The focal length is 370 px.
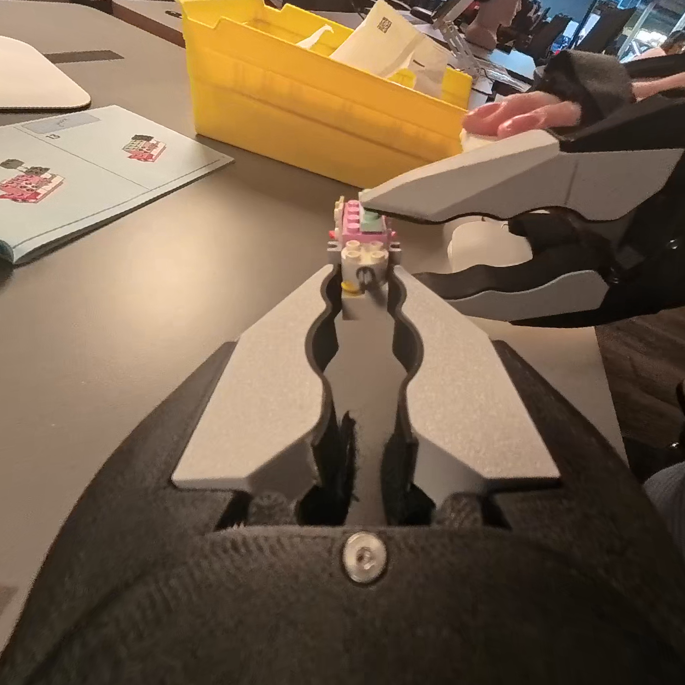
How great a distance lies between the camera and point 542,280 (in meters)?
0.152

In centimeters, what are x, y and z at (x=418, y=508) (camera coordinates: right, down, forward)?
(3.6, 7.3, 17.4)

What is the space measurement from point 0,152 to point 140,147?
0.087 metres

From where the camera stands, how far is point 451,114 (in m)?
0.292

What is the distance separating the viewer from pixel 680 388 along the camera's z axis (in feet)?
1.431

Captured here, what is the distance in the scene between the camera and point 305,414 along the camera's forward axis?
78 millimetres

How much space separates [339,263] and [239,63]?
274mm

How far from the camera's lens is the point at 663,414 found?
1321 mm

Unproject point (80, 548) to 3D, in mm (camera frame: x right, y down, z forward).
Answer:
(-38, 29, 61)

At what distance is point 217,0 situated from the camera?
31.0cm

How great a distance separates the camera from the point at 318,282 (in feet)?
0.383

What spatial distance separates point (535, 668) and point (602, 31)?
90.15 inches

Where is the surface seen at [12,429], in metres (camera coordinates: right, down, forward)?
(-0.124, 0.031, 0.156)

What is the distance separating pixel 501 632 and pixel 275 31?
1.863 feet

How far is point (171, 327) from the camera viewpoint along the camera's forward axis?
20.3 cm

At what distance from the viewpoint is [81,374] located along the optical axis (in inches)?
6.92
